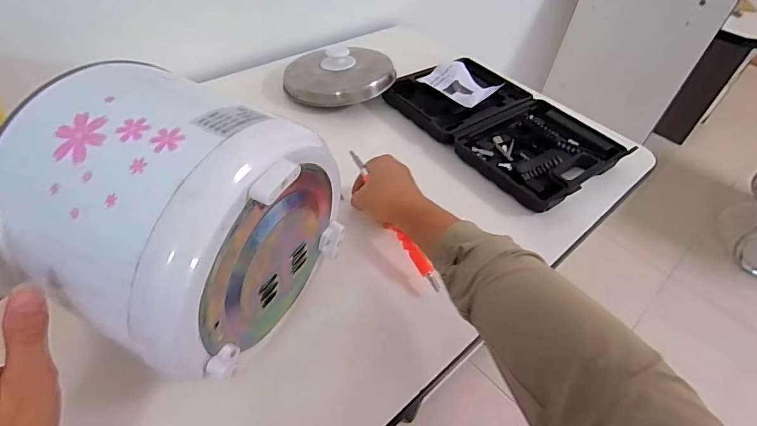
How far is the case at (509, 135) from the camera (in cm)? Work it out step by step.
Edges: (399, 79), (588, 180)
Physical size ~ 33.8 cm
Apparent size = sqrt((588 - 399)**2 + (180 - 79)**2) = 214 px
Focal length ~ 410 px
Distance from the camera = focal length * physical size / apparent size = 410 * 33.8 / 214 = 64.8 cm
